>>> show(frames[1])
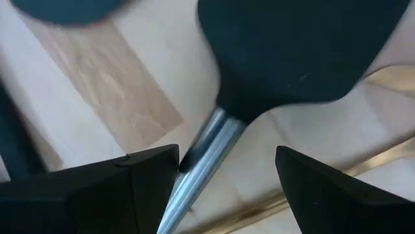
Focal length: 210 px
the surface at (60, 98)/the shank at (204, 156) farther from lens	The surface at (60, 98)
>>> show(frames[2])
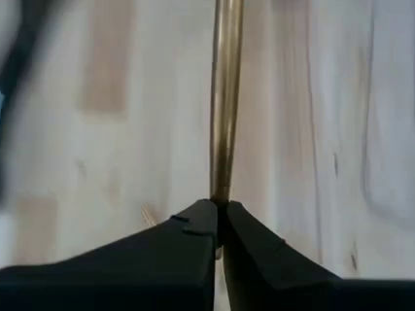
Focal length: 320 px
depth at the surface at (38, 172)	265 mm
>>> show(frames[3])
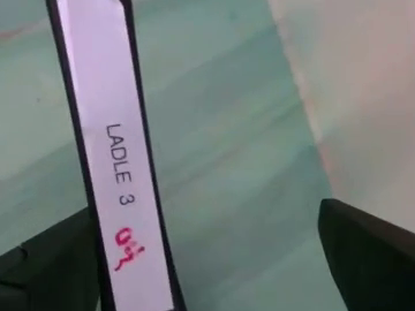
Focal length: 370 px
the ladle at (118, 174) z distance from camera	78 mm
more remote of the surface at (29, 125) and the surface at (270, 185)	The surface at (270, 185)
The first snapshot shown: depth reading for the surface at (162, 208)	81 mm
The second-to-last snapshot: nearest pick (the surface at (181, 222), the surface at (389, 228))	The surface at (181, 222)
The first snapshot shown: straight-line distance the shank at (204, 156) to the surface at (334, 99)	72 mm
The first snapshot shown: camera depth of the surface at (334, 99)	107 mm
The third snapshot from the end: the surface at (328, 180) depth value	67 mm
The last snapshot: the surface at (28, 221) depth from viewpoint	139 mm
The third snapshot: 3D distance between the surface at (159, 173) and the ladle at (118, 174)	75 mm
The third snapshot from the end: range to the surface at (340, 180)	68 mm
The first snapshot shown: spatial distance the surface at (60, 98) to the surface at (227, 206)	126 mm
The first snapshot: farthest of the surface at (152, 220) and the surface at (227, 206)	The surface at (227, 206)
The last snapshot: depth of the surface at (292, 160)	170 mm
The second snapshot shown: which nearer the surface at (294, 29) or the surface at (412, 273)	The surface at (412, 273)
